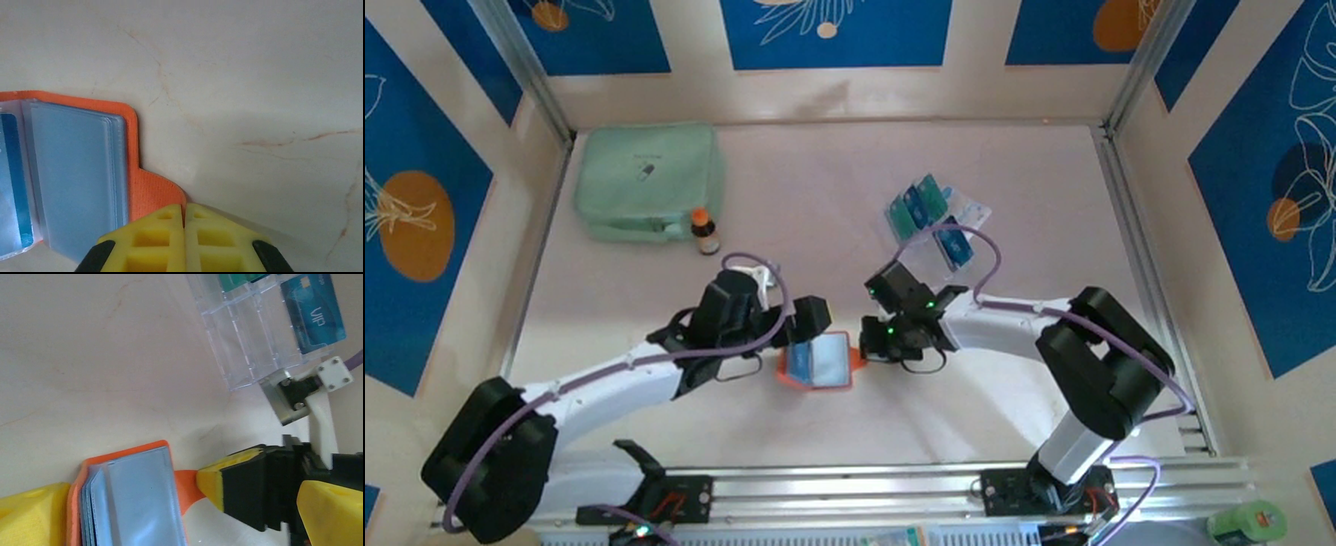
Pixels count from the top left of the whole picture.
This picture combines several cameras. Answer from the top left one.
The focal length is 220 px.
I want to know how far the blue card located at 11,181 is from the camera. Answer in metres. 0.124 m.
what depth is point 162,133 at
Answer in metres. About 0.097 m.
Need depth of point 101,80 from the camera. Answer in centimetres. Approximately 10.4 cm.
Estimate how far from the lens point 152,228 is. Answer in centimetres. Point 152,228 sits about 7.2 cm away.
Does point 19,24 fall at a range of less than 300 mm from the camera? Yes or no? Yes.
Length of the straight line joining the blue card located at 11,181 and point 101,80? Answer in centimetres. roughly 8.0 cm
